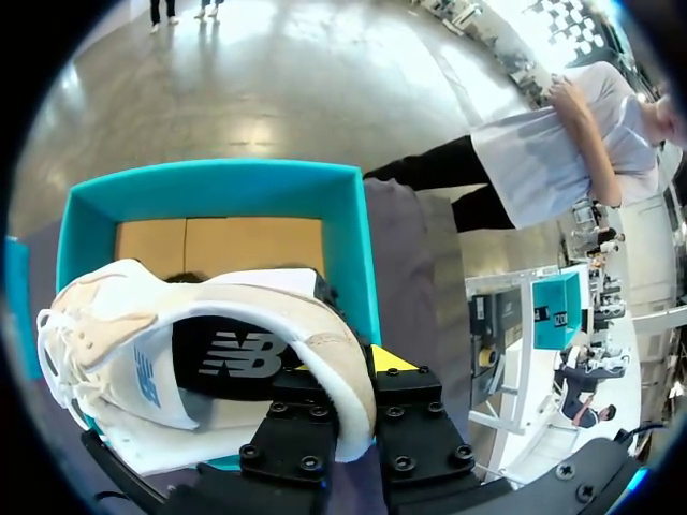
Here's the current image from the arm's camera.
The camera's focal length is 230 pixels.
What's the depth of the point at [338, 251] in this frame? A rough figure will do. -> 28 cm or so.
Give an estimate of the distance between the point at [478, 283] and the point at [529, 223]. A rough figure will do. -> Straight line: 46 cm.
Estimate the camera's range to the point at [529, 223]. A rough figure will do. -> Around 62 cm.
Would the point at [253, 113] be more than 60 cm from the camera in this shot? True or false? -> true
